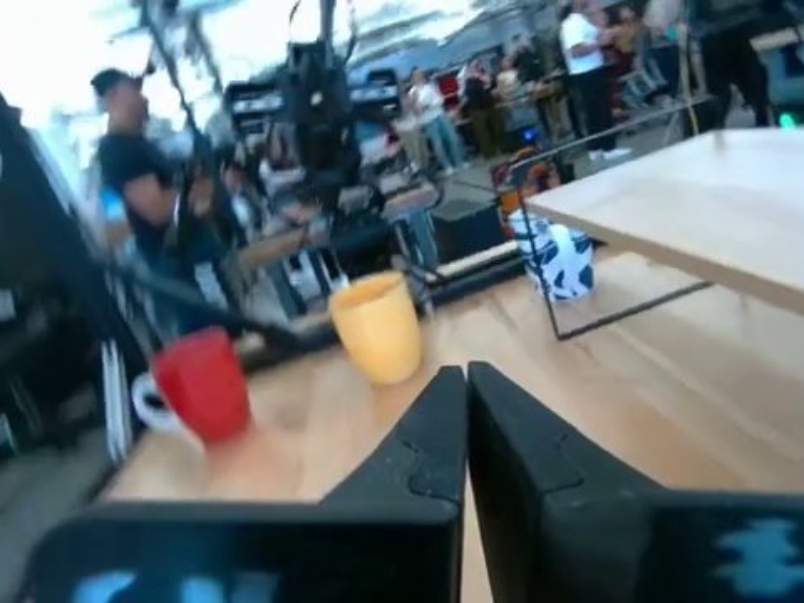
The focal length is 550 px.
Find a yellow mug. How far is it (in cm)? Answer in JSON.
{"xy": [371, 309], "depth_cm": 55.1}
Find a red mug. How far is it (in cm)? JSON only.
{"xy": [196, 379], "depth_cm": 56.5}
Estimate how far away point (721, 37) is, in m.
3.29
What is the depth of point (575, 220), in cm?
40.6
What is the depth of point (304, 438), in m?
0.53
